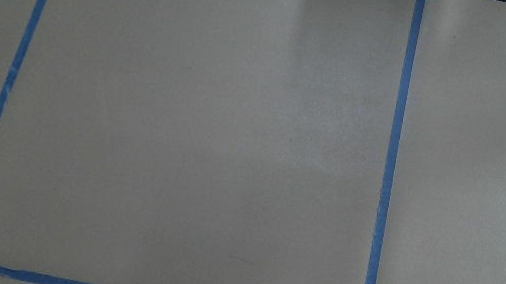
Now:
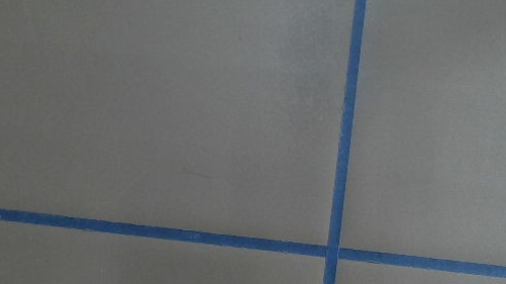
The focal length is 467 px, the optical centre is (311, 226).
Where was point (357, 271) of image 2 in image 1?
out of view
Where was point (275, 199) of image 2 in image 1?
out of view
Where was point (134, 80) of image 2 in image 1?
[193, 170]
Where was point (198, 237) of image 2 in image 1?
out of view
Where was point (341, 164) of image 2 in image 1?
[373, 260]
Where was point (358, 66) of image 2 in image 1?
[393, 173]
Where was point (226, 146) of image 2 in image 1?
[270, 236]
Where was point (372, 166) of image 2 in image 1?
[400, 264]
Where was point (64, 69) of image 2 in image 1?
[130, 154]
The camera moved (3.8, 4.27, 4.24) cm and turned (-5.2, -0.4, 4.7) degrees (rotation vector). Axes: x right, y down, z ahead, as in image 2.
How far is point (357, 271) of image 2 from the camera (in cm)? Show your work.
Match in image 1: out of view, so can't triangulate
Depth by eye ≈ 40.4 cm
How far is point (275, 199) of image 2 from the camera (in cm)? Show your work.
Match in image 1: out of view, so can't triangulate
Depth by eye ≈ 41.0 cm
